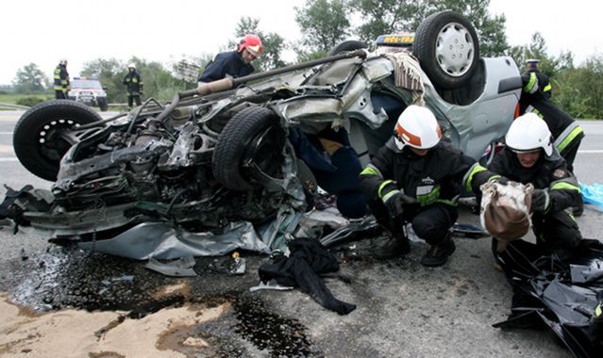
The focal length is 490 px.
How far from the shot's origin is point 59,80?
13.8 meters

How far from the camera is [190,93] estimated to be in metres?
3.62

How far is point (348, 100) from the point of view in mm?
3375

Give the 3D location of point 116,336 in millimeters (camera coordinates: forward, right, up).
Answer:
(2396, -912, -779)

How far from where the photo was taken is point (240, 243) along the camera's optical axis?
338cm

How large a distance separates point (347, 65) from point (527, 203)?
1.73m

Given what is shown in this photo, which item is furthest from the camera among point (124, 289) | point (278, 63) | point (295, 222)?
point (278, 63)

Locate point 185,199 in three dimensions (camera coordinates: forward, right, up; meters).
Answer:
(3.16, -0.75, -0.13)

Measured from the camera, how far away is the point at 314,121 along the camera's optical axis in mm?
3324

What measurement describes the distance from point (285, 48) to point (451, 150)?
92.4 feet

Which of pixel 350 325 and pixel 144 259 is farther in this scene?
pixel 144 259

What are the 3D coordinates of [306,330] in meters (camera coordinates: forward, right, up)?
(2.49, 0.02, -0.78)

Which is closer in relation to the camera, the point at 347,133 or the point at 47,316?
the point at 47,316

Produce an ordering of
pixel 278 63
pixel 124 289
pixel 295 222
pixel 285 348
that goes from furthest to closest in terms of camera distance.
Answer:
pixel 278 63 > pixel 295 222 > pixel 124 289 > pixel 285 348

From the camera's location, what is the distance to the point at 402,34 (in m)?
4.57

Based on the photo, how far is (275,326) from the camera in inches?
99.7

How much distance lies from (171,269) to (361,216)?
59.8 inches

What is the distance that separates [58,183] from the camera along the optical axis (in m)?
2.95

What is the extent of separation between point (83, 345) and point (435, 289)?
198cm

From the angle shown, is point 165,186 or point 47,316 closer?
point 47,316

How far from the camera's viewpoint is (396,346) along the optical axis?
2.36 m

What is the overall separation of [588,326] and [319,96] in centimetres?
205

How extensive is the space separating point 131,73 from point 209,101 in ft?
38.9
